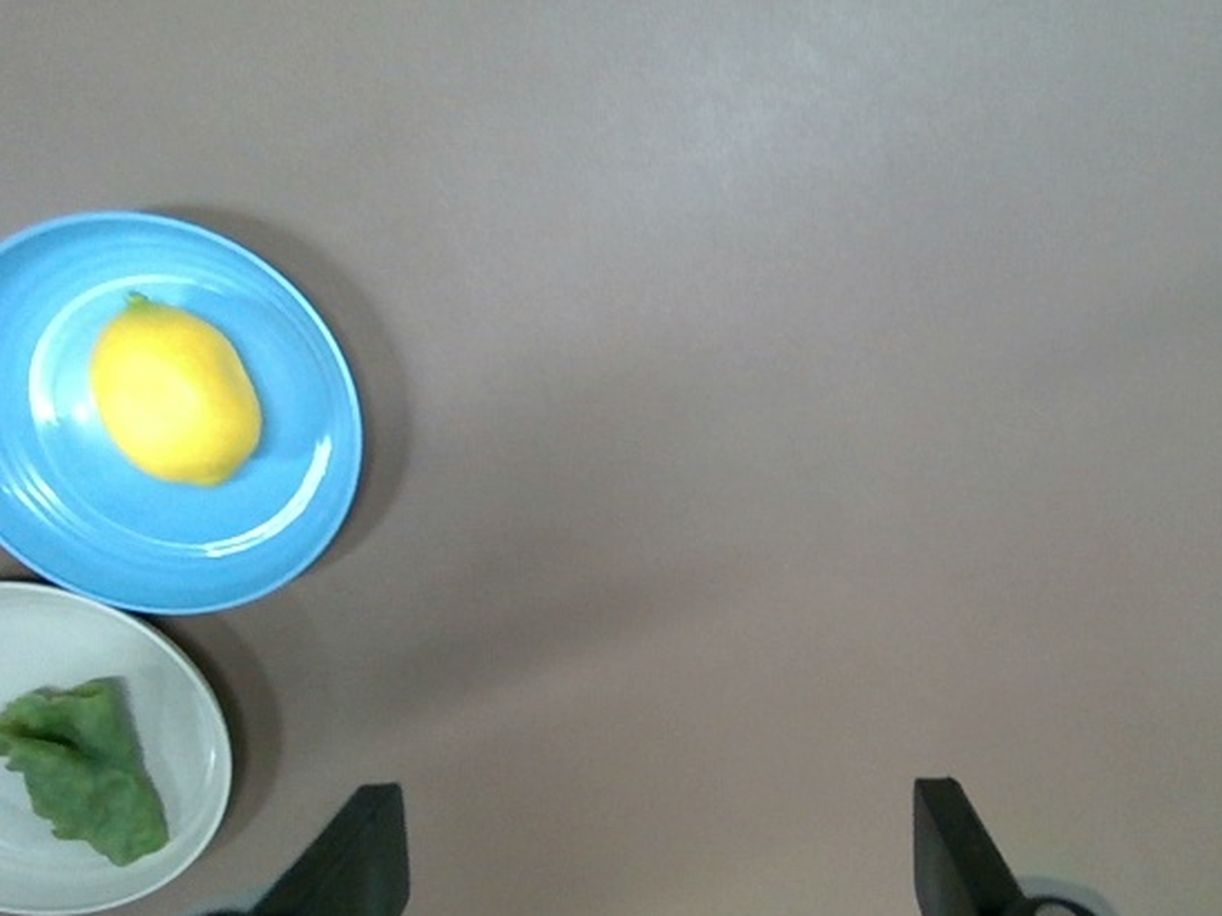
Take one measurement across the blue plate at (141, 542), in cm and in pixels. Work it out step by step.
Physical size ≈ 19.8 cm
Edges: (180, 221), (180, 611)
Size in the image = 611 − 221 = 390 px
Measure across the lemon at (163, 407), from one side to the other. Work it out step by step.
Physical size ≈ 6.8 cm
Edges: (125, 453), (224, 335)
Size in the image = √((224 − 125)² + (453 − 335)²) = 154 px
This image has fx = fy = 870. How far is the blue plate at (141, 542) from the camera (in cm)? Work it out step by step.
Distance = focal length × physical size / size in the image = 870 × 19.8 / 390 = 44.2 cm
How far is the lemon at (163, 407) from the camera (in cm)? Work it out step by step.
Distance = focal length × physical size / size in the image = 870 × 6.8 / 154 = 38.4 cm
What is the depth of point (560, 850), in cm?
52.9
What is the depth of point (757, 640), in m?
0.503
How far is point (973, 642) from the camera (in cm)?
51.5
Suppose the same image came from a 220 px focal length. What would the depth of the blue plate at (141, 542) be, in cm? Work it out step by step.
Distance = focal length × physical size / size in the image = 220 × 19.8 / 390 = 11.2 cm
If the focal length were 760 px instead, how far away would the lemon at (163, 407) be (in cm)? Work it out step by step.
Distance = focal length × physical size / size in the image = 760 × 6.8 / 154 = 33.6 cm
